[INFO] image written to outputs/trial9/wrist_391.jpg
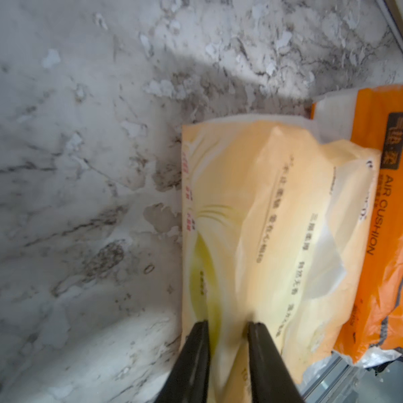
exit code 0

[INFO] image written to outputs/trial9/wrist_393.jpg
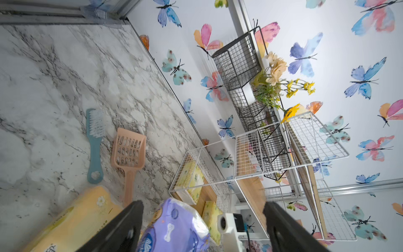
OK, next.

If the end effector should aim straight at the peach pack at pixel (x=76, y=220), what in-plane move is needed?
Left by 20.8 centimetres, down by 14.1 centimetres.

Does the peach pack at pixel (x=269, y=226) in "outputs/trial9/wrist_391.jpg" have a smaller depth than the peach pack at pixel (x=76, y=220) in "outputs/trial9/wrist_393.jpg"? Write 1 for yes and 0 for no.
1

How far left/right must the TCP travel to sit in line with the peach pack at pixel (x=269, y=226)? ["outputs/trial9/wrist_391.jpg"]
Right by 1.3 centimetres.

